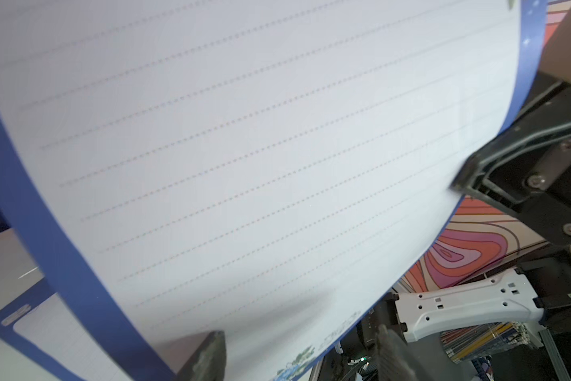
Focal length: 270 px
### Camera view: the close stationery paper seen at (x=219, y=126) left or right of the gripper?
Left

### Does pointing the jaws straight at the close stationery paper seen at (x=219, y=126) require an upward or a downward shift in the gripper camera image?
Up

